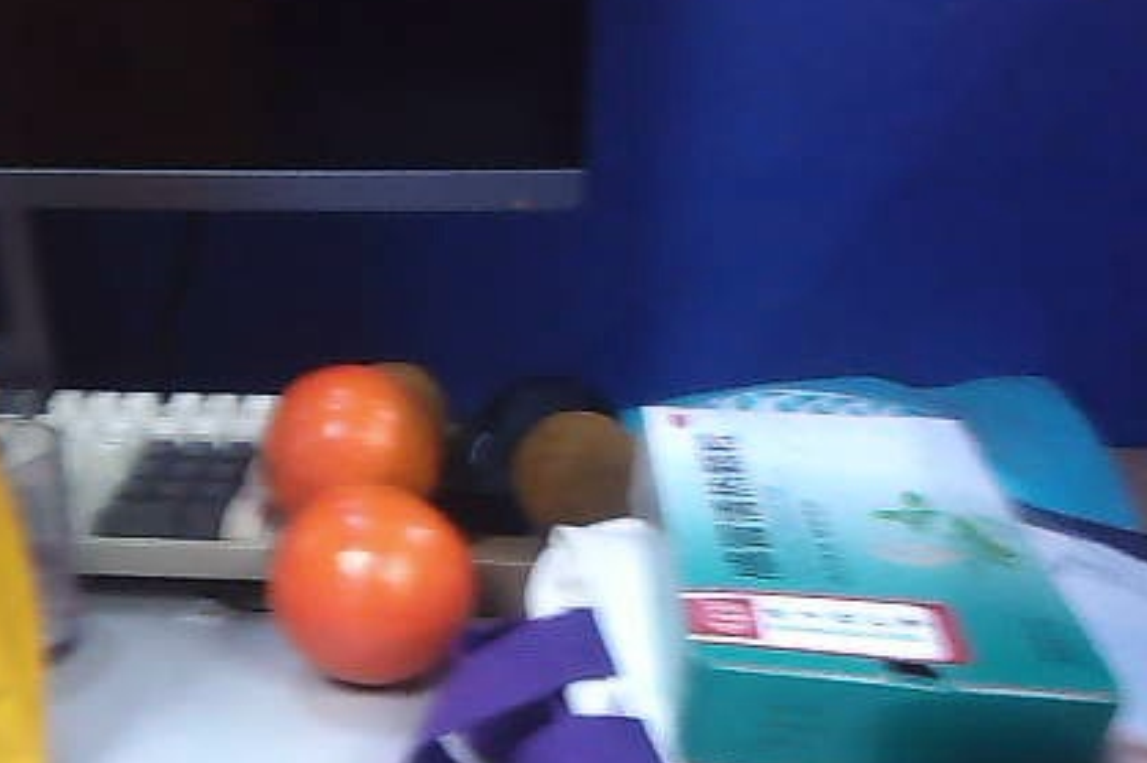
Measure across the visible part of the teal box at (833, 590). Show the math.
Actual span ~ 10.8 cm
Opposite edges: (673, 593), (1057, 587)
Span in the image = sqrt((1057 - 673)**2 + (593 - 587)**2) = 384 px
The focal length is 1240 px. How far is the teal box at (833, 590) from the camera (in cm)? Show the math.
Distance = focal length * actual span / span in the image = 1240 * 10.8 / 384 = 34.9 cm
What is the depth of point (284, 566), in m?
0.478
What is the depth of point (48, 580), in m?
0.496
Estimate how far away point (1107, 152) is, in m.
0.579
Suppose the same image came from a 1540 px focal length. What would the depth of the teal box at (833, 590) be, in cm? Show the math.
Distance = focal length * actual span / span in the image = 1540 * 10.8 / 384 = 43.3 cm
